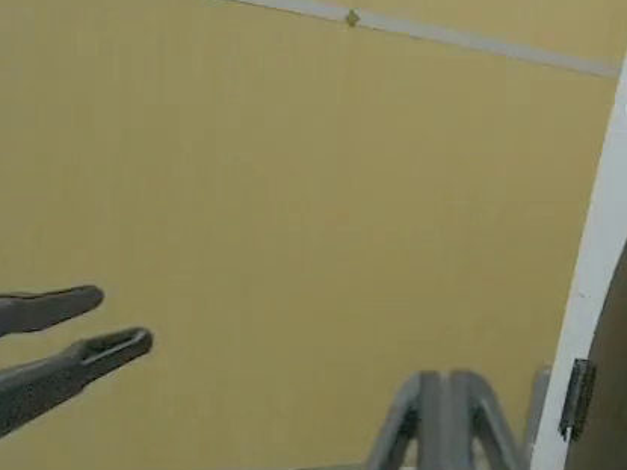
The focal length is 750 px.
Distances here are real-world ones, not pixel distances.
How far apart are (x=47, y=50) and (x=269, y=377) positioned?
1.752 ft

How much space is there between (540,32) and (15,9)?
75.7 centimetres

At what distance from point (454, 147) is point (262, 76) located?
323 mm

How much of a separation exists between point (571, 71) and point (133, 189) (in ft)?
2.404

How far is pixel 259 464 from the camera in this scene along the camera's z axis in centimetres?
118.7

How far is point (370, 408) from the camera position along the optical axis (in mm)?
1249

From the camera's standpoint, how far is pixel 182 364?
1118 millimetres

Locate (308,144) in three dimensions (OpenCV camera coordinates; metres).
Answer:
(-0.003, -0.128, 1.123)

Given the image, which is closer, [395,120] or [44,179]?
[44,179]

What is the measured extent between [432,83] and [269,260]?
0.368 m

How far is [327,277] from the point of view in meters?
1.170

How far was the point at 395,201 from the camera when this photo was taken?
118.4 cm

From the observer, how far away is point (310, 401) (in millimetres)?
1198

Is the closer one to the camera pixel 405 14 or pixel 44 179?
pixel 44 179

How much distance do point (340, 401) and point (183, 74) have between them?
1.804ft

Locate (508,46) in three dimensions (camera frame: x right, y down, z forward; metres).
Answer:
(0.312, -0.300, 1.207)

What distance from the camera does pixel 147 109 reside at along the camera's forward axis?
1.048m

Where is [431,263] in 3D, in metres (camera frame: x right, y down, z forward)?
(0.196, 0.047, 1.232)

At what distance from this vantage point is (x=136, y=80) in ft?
3.411

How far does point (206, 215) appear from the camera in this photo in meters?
1.092
